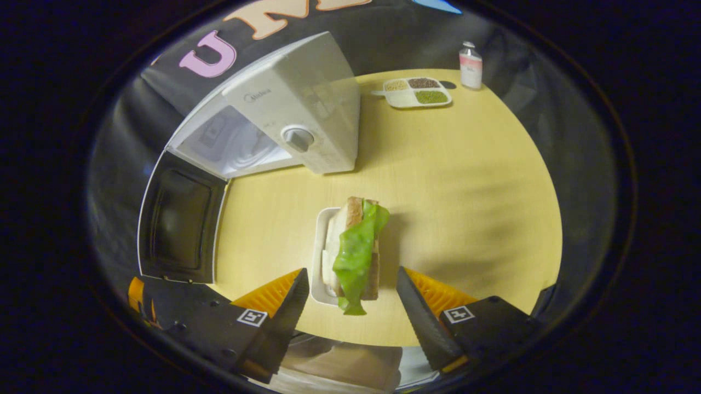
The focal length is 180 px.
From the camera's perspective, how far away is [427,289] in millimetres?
100

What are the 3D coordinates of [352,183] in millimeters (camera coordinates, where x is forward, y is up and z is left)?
(299, 35, -3)

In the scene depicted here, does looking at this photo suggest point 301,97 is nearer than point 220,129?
Yes

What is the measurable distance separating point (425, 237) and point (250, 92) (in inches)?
11.58

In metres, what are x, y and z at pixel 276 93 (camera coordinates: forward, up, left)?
(0.128, 0.119, 0.072)

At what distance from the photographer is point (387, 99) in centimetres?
32.9

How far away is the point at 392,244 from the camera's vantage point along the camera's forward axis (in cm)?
24.1

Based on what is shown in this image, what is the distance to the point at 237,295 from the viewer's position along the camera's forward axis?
0.310m

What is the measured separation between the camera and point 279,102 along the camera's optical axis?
140mm

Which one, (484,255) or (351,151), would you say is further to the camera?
(351,151)

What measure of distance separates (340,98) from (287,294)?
0.290 m

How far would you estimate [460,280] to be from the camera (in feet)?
0.612

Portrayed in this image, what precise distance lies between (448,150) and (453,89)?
230 millimetres

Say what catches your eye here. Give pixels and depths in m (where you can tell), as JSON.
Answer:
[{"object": "soft sandwich", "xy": [355, 249]}, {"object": "wooden table", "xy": [465, 180], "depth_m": 0.230}]

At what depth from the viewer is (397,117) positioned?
313 millimetres

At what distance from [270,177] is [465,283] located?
17.63 inches

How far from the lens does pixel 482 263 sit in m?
0.182

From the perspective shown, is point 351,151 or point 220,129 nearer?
point 351,151
